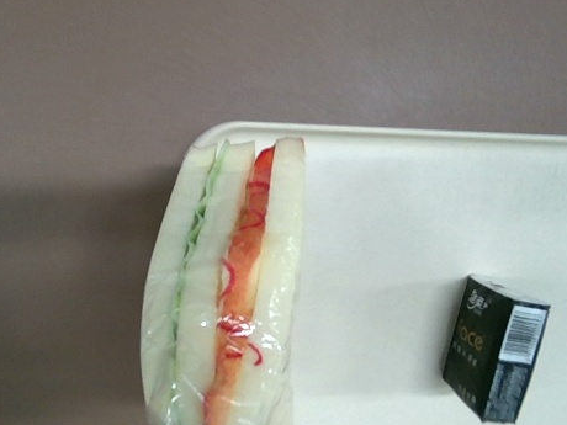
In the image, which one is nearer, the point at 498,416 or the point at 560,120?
the point at 498,416

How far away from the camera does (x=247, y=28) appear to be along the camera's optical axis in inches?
11.07

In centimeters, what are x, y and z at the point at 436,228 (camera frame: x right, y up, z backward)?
(9.8, -1.1, -30.8)

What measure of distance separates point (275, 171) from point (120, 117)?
148 mm

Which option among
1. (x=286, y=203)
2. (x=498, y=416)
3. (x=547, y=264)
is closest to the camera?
(x=286, y=203)

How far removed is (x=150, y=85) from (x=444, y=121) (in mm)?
178

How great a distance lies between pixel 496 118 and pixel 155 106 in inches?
8.20

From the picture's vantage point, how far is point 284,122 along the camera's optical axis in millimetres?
290

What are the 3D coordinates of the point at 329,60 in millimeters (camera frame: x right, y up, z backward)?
(27, 89, -289)

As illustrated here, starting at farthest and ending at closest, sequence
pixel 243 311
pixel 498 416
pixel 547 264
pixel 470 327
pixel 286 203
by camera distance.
pixel 547 264
pixel 470 327
pixel 498 416
pixel 286 203
pixel 243 311

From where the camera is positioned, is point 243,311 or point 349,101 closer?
point 243,311

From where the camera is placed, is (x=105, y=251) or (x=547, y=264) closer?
(x=105, y=251)

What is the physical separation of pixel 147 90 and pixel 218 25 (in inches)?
2.18

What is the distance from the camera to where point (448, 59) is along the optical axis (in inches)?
11.71

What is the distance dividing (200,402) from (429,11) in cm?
26.4

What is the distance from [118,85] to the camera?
27.6cm

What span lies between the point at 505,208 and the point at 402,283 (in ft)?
0.271

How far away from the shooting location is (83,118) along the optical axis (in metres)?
0.276

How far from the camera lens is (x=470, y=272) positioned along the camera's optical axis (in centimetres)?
31.5

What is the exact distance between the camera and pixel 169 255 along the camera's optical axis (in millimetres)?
148

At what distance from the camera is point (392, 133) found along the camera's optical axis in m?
0.296

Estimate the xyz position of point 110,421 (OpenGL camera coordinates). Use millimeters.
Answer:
(-112, -136, -298)

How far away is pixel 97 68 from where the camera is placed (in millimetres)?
274
